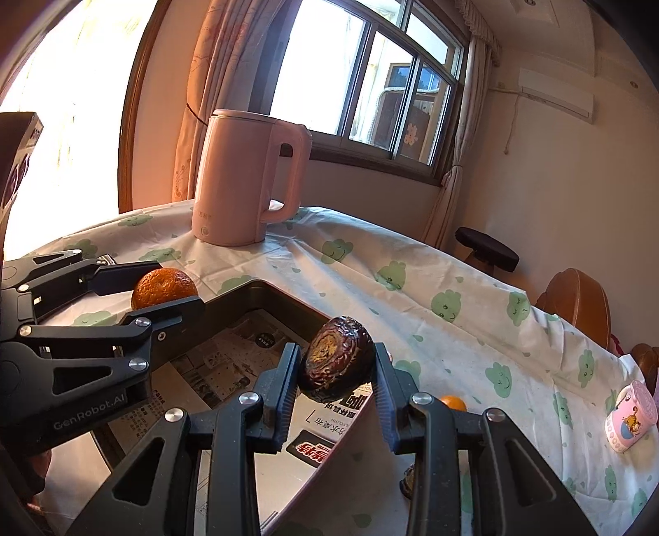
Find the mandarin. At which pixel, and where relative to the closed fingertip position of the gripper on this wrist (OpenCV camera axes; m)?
(164, 287), offset (-0.099, -0.035, -0.005)

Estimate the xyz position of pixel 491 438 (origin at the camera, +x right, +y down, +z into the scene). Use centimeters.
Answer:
(4.5, 4.3, 5.1)

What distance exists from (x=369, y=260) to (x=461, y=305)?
0.516 feet

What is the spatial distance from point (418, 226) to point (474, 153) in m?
1.01

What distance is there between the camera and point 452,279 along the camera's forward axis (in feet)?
1.15

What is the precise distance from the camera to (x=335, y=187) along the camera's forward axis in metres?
1.39

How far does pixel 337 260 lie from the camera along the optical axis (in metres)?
0.39

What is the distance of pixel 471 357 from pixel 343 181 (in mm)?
1325

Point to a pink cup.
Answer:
(630, 416)

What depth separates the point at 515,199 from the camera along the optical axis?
1.79m

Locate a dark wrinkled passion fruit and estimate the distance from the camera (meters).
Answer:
(335, 363), 0.097 meters

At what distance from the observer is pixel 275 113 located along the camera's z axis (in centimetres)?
101.5

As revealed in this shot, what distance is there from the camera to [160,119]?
2.089ft

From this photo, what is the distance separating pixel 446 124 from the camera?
1.75 m

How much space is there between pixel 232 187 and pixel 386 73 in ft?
5.36

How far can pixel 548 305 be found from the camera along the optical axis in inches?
49.47

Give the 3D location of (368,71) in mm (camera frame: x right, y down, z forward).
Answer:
(227, -1325, 1148)

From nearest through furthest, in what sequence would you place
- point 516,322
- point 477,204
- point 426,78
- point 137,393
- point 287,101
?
point 137,393 → point 516,322 → point 287,101 → point 426,78 → point 477,204

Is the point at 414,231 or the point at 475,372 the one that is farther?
the point at 414,231

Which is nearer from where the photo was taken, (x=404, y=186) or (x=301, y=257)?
(x=301, y=257)
